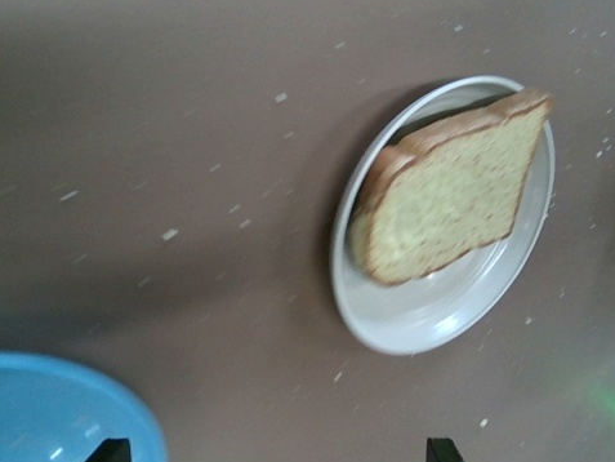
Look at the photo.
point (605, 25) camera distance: 0.383 m
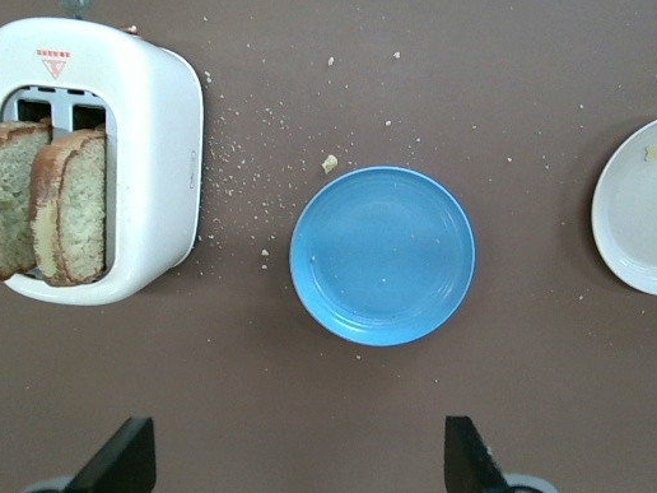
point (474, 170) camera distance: 0.529 m
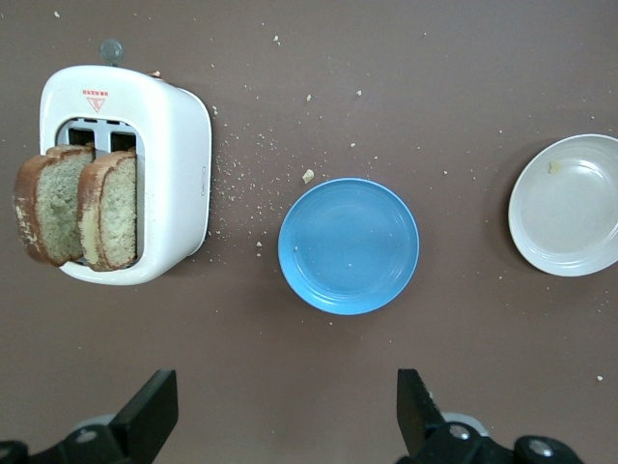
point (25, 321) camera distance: 0.579 m
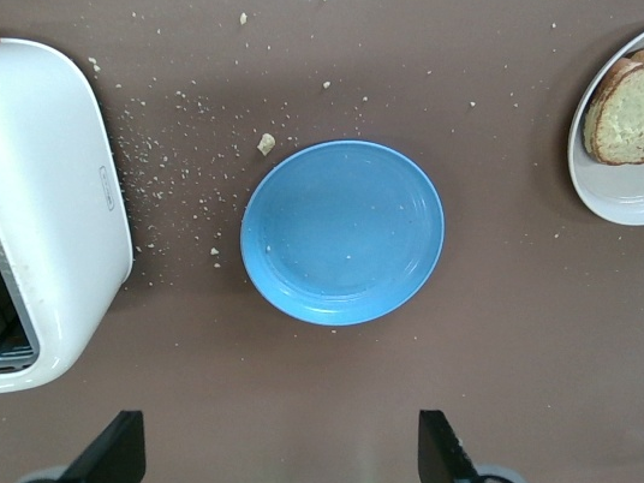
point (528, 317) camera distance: 0.549 m
